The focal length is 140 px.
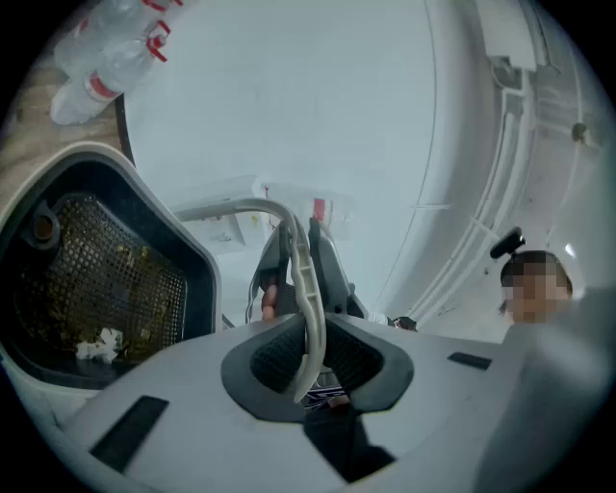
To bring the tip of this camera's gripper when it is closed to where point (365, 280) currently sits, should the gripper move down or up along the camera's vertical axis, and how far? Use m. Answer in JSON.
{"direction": "down", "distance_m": 0.313}

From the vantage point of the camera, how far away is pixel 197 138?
1.673 feet

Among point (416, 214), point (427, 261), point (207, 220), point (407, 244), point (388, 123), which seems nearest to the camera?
point (207, 220)

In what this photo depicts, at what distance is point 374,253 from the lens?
123.4 centimetres

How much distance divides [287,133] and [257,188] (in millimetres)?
321

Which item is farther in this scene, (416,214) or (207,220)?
(416,214)

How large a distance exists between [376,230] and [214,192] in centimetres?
110.3

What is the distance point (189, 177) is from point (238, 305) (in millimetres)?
1164

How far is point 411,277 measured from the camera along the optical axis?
5.489ft

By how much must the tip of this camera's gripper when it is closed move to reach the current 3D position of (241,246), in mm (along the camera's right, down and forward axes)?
(-325, -47, 528)

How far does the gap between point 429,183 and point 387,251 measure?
2.308 ft

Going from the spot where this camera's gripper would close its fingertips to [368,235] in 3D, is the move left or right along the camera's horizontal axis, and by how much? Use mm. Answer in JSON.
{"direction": "right", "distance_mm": 455}

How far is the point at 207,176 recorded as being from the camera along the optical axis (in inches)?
24.70

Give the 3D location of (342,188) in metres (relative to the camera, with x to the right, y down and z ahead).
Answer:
(0.199, -0.350, 0.838)

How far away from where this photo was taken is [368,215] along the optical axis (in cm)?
99.1

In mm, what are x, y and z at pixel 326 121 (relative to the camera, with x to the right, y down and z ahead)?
(89, -639, 613)

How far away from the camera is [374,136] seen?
0.69 m

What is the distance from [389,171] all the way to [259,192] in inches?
32.60

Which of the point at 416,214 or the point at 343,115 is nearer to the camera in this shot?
the point at 343,115

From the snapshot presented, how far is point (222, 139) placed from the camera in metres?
0.55

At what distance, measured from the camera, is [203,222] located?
1.822 feet

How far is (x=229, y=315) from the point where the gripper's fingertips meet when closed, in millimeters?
1636

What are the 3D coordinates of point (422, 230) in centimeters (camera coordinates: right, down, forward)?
(111.8, -15.0, 122.9)

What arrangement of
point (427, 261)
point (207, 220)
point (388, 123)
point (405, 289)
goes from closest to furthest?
point (207, 220) < point (388, 123) < point (427, 261) < point (405, 289)

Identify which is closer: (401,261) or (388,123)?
(388,123)

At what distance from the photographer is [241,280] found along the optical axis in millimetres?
1110

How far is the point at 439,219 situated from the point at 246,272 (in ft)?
6.29
